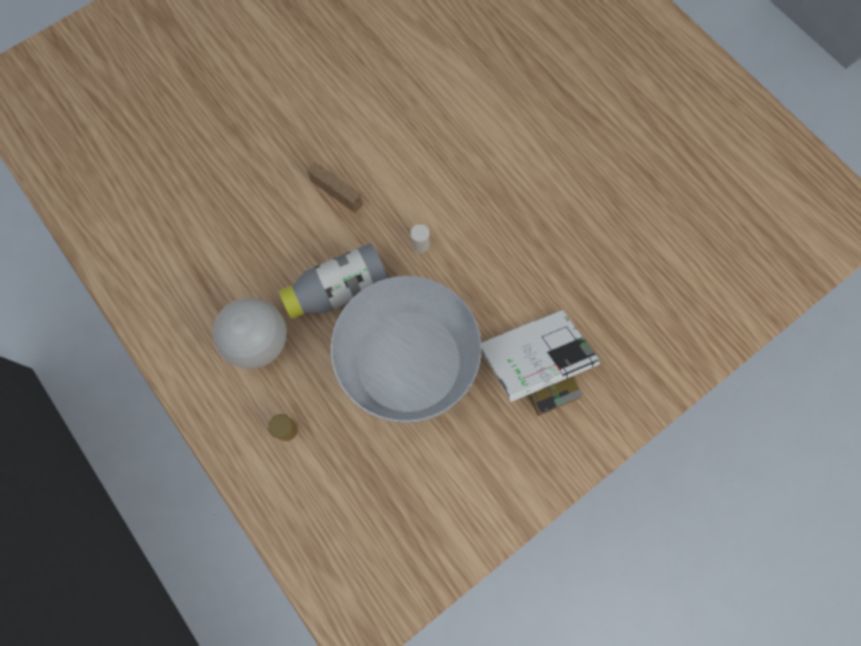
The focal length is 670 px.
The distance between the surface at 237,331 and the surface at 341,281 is 10.6 cm.
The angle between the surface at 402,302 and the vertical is 28 deg.
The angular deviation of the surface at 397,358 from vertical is 90 deg.
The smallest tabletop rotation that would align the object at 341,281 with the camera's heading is 66 deg.
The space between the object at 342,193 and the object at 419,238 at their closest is 6.6 cm.
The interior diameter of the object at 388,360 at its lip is 13.2 cm.
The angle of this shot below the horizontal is 73 deg.
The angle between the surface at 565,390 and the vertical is 90 deg.
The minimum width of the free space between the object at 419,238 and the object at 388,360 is 5.0 cm.
